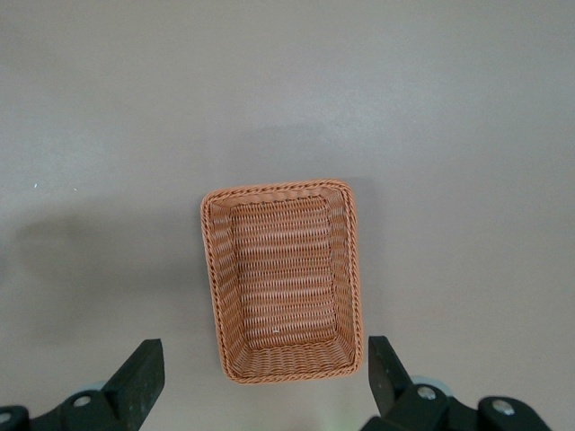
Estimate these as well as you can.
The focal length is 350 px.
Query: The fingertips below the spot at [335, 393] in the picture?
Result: no
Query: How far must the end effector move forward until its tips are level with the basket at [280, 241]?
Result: 17.4in
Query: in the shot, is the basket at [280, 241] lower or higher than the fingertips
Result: higher
